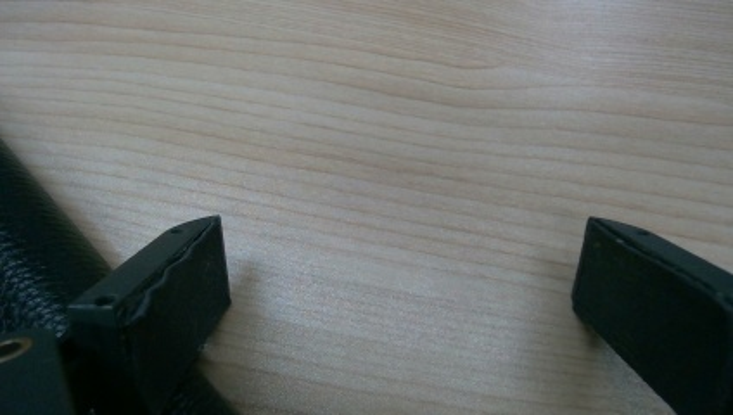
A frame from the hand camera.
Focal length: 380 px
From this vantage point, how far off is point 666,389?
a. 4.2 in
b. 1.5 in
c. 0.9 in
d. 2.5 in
d
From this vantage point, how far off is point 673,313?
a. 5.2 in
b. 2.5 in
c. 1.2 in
b
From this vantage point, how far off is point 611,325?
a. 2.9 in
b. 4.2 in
a
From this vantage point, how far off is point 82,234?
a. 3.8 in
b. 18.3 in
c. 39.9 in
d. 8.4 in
a
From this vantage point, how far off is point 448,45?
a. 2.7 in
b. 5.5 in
b
